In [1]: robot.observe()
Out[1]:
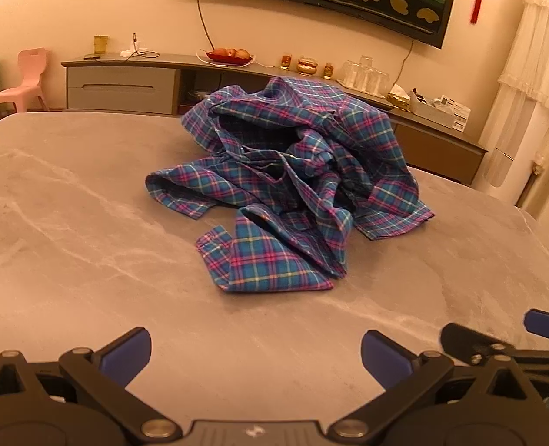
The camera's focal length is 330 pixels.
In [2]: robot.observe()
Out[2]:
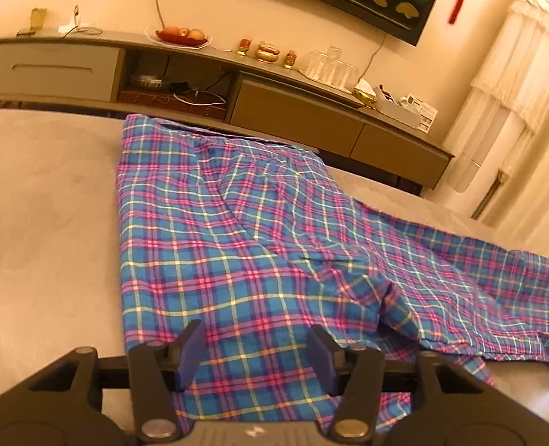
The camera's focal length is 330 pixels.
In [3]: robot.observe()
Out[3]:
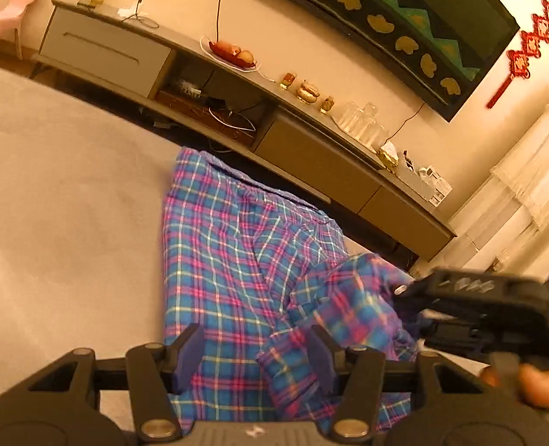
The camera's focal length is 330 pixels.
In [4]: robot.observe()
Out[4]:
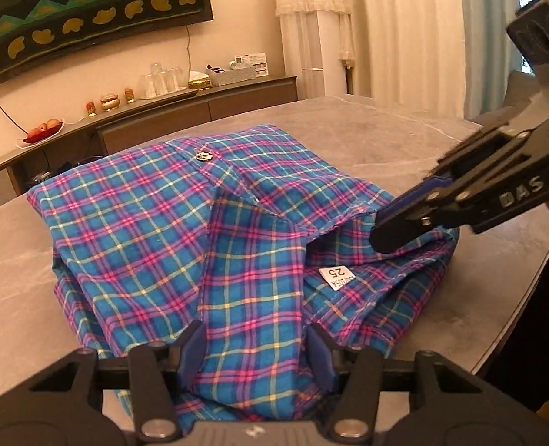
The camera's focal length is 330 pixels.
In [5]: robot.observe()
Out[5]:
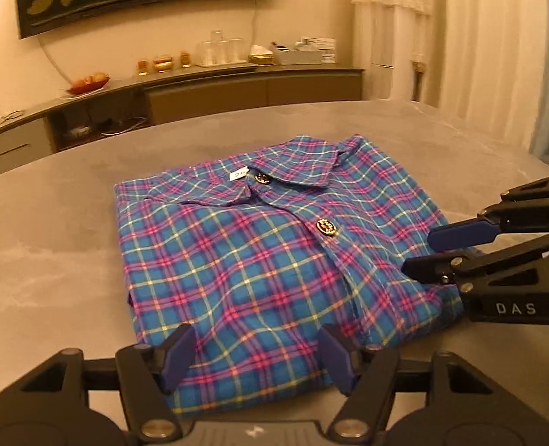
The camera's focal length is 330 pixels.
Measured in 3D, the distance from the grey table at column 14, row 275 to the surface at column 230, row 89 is 1.482 metres.
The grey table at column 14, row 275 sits 0.225 metres from the camera.
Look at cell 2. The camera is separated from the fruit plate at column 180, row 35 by 1.215 metres.
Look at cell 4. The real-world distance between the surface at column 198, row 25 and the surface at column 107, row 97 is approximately 0.723 metres.
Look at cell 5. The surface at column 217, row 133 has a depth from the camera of 0.499 metres.
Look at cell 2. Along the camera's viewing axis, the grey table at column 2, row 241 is 0.142 metres out.
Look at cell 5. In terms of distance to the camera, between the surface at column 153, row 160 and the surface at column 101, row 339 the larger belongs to the surface at column 153, row 160.
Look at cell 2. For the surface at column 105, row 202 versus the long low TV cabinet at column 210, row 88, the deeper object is the long low TV cabinet at column 210, row 88.
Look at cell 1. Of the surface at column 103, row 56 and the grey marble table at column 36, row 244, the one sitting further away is the surface at column 103, row 56.
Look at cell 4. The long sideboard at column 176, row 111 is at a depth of 1.596 metres.
